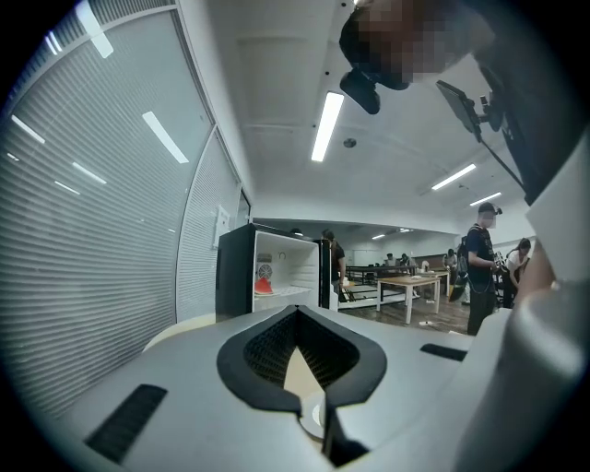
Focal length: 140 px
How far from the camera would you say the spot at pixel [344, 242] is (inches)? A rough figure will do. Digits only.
168

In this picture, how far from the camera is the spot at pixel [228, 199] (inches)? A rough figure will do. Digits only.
67

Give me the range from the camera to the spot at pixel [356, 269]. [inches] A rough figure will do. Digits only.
151

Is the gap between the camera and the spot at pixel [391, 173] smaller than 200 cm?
nope

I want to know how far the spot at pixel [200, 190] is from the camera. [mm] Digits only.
1055

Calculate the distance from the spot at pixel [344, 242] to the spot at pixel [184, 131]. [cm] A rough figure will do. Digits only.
438

